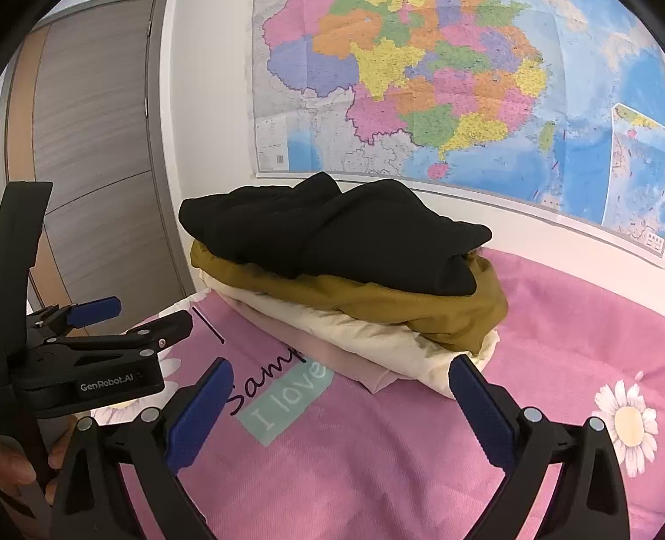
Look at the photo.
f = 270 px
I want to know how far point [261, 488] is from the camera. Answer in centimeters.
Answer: about 15.3 cm
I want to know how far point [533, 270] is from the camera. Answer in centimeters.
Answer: about 32.5 cm
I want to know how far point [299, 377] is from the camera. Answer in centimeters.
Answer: about 25.6 cm
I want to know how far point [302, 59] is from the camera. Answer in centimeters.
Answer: about 42.3 cm
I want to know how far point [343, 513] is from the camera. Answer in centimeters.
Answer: about 13.4 cm
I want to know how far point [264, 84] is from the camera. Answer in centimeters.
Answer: about 51.8 cm
